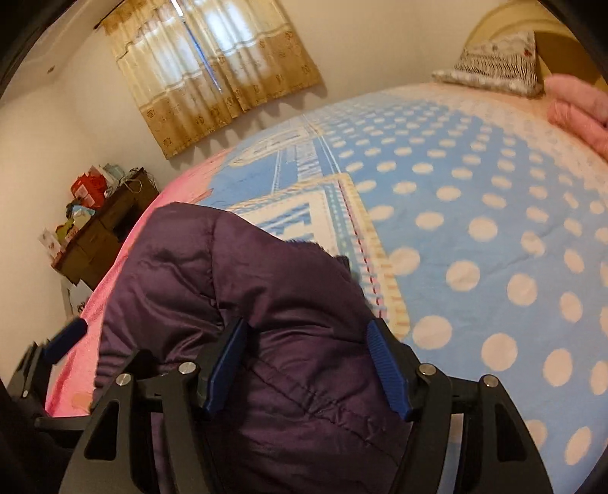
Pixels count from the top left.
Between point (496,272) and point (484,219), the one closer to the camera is point (496,272).
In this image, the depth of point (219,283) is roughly 12.0 cm.
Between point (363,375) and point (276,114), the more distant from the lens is point (276,114).
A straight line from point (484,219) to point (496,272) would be 6.8 cm long.
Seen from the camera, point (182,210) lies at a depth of 14.6 cm.
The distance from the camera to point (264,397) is 8.9 cm.
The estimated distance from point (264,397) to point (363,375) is 4.6 cm.
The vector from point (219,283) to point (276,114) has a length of 190.9 cm.
